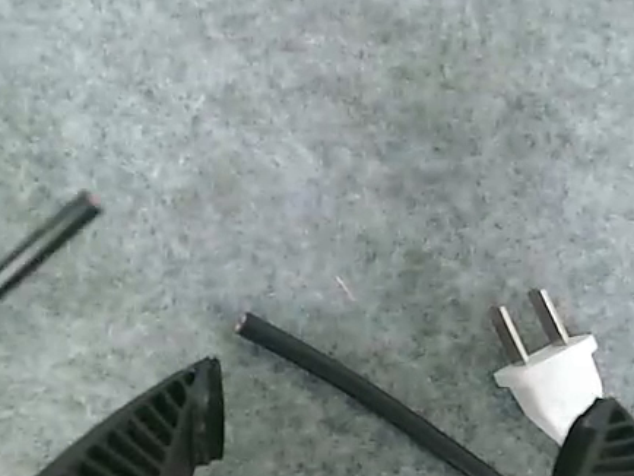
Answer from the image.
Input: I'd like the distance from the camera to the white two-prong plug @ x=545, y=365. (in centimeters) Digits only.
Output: 15.9
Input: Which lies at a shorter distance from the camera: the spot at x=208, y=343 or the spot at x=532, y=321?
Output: spot at x=208, y=343
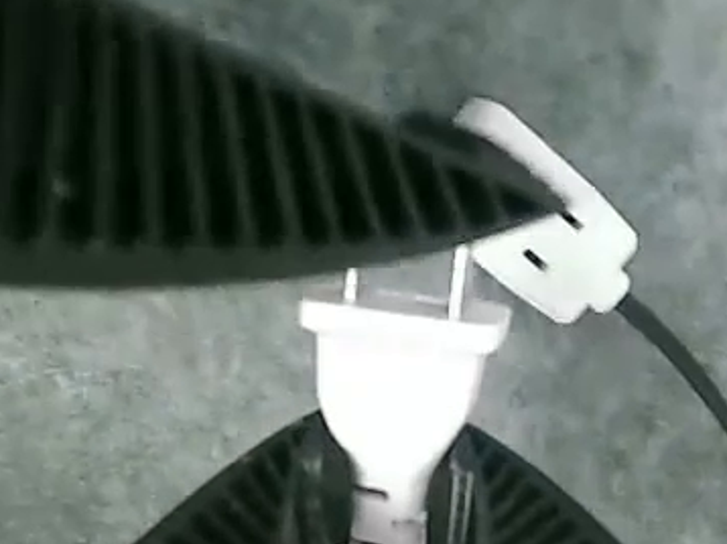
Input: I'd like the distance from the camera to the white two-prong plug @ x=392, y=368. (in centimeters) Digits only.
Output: 10.9
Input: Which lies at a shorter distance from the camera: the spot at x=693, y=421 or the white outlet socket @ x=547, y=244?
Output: white outlet socket @ x=547, y=244
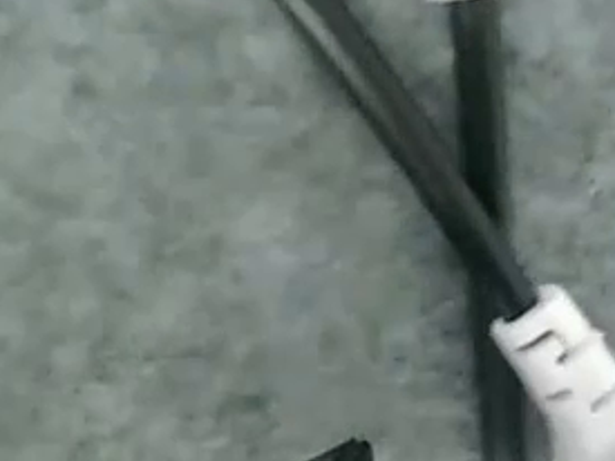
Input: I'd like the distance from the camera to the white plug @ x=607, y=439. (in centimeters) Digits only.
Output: 11.7
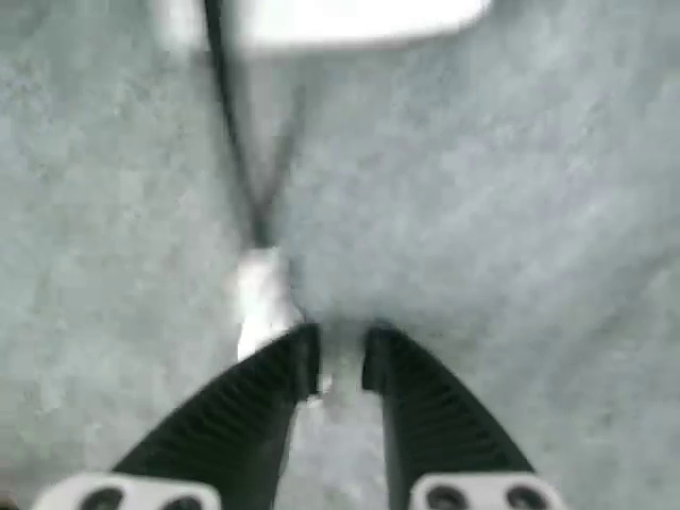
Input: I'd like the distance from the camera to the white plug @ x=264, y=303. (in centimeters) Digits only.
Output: 11.6
